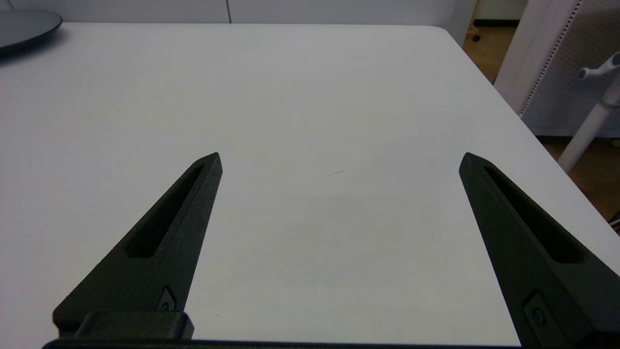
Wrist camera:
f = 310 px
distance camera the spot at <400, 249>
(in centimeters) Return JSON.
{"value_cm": 26.0}
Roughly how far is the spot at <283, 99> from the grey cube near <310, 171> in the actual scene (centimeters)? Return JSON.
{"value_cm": null}
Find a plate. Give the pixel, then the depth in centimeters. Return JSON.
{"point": [26, 26], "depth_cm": 52.9}
